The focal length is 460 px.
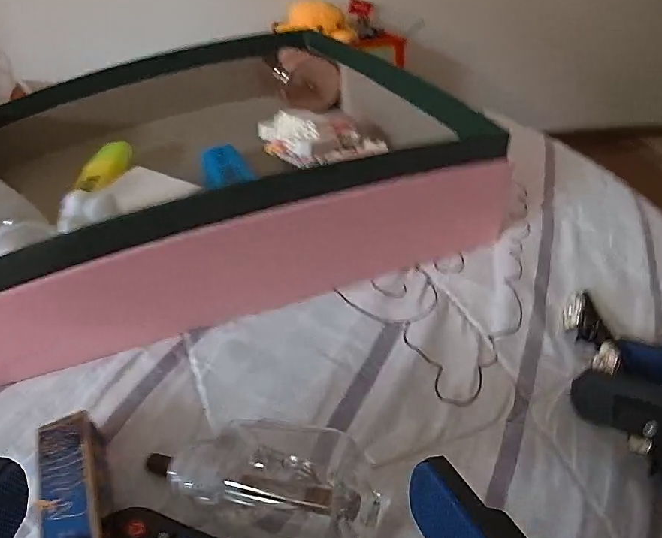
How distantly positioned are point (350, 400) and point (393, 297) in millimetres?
53

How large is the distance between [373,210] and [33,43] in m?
1.190

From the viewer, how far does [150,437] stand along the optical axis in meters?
0.140

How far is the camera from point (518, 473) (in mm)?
133

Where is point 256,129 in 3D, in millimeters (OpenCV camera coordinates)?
(-48, -98, 311)

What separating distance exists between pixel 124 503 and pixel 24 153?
29.7cm

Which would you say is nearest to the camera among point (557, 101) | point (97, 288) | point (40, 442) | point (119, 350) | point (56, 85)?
point (40, 442)

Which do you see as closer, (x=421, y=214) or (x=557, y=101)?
(x=421, y=214)

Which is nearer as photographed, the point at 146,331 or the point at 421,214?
the point at 146,331

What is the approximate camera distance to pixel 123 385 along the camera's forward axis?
15.5 centimetres

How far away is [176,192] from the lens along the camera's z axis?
21.0cm

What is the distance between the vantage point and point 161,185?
0.706ft

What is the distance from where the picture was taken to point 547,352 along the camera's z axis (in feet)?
0.560

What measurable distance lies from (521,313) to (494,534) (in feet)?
0.407

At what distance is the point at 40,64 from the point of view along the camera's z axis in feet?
3.134

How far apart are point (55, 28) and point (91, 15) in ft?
0.321

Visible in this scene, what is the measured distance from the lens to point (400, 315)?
0.608 feet

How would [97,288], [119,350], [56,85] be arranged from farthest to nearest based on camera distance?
[56,85] → [119,350] → [97,288]

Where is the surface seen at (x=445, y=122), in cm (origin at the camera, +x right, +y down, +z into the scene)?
(6.2, -7.5, 22.7)

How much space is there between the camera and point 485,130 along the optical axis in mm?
200

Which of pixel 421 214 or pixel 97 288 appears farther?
pixel 421 214

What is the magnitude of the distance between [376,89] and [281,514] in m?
0.252

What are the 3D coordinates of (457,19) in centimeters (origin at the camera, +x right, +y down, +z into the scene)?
(49.0, -86.2, 141.6)
